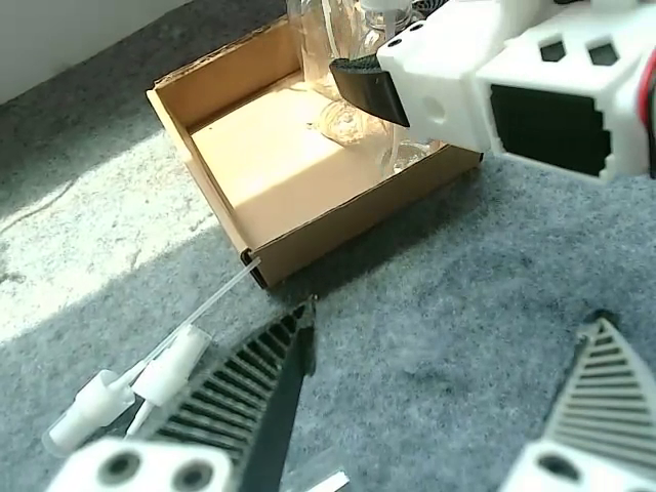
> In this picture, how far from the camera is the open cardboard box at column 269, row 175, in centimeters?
30 cm
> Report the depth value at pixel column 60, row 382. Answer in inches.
10 in
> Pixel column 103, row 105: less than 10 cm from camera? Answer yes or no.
no
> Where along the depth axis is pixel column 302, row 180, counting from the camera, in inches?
11 in
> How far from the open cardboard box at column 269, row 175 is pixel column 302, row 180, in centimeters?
2 cm
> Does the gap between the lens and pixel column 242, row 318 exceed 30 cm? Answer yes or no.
no
